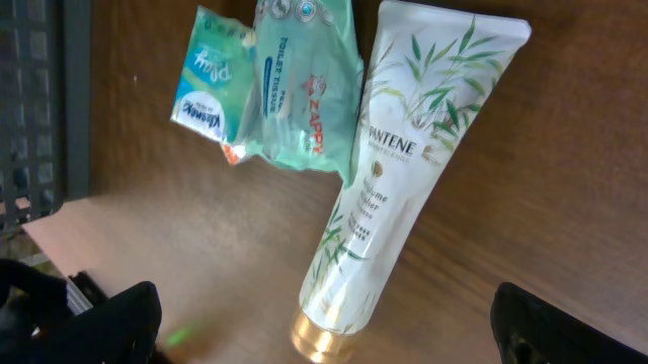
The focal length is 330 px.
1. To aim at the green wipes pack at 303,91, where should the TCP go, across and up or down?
0.011 meters left; 0.041 meters up
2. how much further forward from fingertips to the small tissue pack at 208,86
0.143 meters
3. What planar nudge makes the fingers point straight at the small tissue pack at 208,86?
0.073 meters left; 0.039 meters up
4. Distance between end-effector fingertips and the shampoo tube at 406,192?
0.090 meters
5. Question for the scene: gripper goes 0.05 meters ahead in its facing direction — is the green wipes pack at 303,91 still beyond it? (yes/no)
Yes
